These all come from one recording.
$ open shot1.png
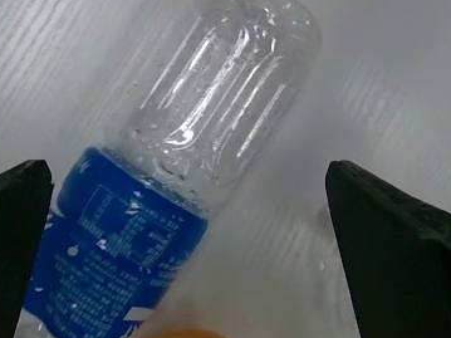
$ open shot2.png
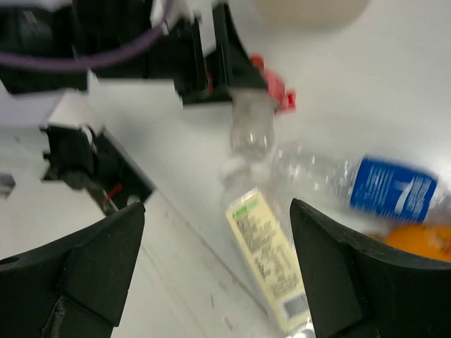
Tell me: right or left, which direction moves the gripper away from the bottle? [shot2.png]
Left.
